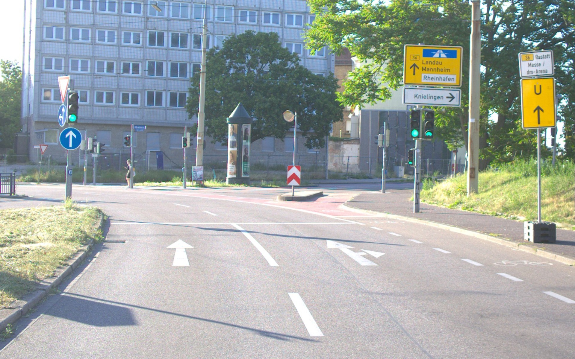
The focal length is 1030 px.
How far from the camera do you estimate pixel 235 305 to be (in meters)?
11.0

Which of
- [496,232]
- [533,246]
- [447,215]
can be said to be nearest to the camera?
[533,246]

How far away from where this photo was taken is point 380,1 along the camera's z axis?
5775 cm

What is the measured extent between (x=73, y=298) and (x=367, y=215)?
18.7 metres

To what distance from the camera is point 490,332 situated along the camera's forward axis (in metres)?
9.34

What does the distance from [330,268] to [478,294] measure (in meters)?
3.17

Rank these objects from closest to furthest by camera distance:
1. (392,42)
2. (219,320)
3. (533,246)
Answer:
(219,320) → (533,246) → (392,42)

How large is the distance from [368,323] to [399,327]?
0.40 metres

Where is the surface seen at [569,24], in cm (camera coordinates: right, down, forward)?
(1490, -793, 5389)

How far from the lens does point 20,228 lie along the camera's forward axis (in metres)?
20.1

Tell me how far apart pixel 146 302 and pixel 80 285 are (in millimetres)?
1722

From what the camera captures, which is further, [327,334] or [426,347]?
[327,334]

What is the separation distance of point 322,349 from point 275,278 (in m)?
4.87

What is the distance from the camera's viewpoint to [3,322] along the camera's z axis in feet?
30.1

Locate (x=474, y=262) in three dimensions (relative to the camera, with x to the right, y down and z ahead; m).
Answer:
(2.91, 1.33, 15.82)

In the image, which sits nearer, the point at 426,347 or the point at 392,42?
the point at 426,347

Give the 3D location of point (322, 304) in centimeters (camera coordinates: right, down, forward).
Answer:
(40, 138, 1110)

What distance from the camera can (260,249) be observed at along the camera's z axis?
704 inches

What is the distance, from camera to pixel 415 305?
11.1 m

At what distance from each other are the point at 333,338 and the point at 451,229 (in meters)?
15.0

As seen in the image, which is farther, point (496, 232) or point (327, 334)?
point (496, 232)

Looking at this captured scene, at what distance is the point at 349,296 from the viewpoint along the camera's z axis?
38.8 ft

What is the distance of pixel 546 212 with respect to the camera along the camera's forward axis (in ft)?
83.8
